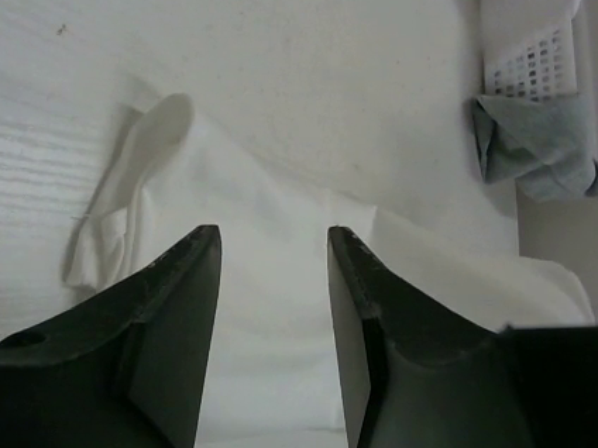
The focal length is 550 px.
Would the tool's pointing direction hit within 30 mm of the white cloth at [181, 176]?
(A) Yes
(B) No
=> (B)
